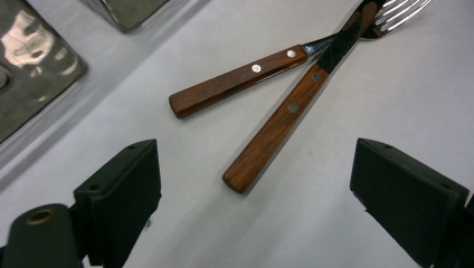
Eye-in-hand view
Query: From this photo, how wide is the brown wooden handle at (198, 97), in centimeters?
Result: 1.4
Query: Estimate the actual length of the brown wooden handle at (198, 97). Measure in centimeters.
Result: 9.6
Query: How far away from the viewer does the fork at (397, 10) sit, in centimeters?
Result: 18.9
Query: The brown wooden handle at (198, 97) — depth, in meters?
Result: 0.156
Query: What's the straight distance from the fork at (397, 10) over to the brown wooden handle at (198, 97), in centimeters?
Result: 17.1
